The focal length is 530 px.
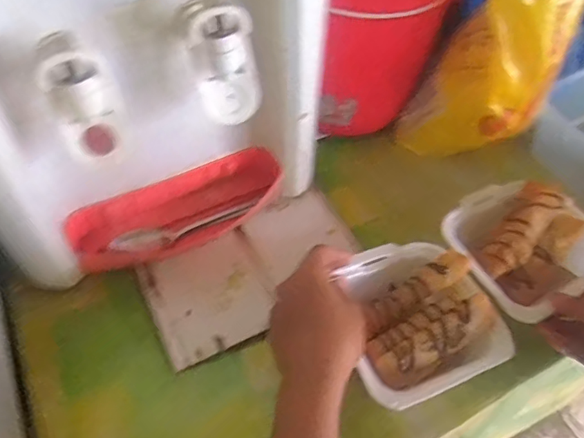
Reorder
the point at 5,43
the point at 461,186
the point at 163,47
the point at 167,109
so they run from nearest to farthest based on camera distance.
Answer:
1. the point at 5,43
2. the point at 163,47
3. the point at 167,109
4. the point at 461,186

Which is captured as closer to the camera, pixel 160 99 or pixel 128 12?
pixel 128 12

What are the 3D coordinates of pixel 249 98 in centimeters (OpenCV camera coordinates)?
(-3.4, -9.6, 42.0)

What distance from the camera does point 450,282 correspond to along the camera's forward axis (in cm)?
46.1

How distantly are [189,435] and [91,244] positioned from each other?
0.693 ft

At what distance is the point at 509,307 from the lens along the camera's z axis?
0.457 m

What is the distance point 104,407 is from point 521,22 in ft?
1.521

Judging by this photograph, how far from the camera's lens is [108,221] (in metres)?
0.532

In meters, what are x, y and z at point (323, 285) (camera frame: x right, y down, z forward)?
(0.024, 0.051, 0.408)

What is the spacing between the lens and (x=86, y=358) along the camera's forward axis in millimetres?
463

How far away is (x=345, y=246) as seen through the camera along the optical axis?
0.545 metres

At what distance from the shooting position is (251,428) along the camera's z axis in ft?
1.406

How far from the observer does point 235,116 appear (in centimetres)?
42.7

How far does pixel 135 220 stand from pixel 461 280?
32.6cm

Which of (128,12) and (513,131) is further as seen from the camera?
(513,131)

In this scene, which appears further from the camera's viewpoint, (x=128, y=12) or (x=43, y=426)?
(x=43, y=426)

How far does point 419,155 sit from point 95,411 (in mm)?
431

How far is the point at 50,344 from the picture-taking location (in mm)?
467

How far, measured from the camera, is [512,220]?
1.652ft

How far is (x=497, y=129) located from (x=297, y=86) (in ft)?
0.739

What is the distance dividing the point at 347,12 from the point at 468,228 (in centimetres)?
23.8

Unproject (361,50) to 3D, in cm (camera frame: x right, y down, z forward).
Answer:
(7.1, -17.1, 53.0)

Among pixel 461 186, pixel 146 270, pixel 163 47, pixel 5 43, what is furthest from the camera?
pixel 461 186
